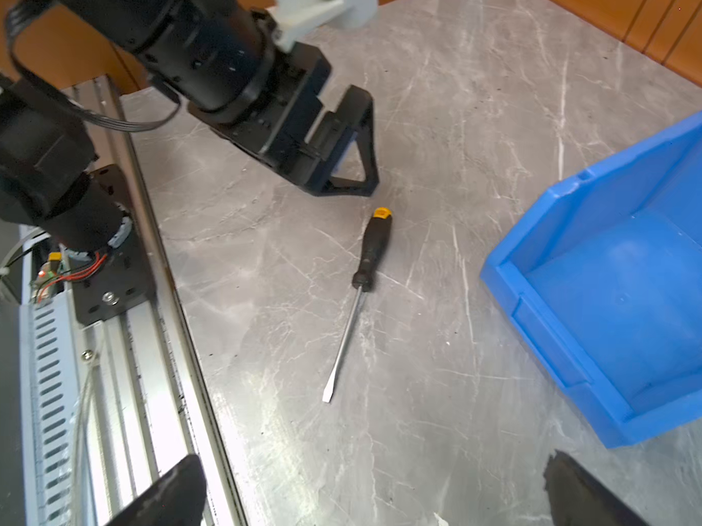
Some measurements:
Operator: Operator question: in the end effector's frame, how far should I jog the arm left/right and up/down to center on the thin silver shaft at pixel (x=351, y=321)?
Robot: Left 0.8 inches; down 3.6 inches
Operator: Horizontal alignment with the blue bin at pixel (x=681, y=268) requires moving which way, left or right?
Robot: Right
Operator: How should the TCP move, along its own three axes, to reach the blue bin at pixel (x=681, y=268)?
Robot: Right 11.8 inches; down 2.3 inches; forward 9.3 inches
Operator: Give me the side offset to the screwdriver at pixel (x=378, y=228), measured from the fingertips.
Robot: Right 0.2 inches
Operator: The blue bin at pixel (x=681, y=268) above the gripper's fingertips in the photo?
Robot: Yes
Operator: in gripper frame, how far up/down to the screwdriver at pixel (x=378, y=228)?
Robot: Down 1.1 inches
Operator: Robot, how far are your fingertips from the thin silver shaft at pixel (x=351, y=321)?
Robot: About 8.8 inches
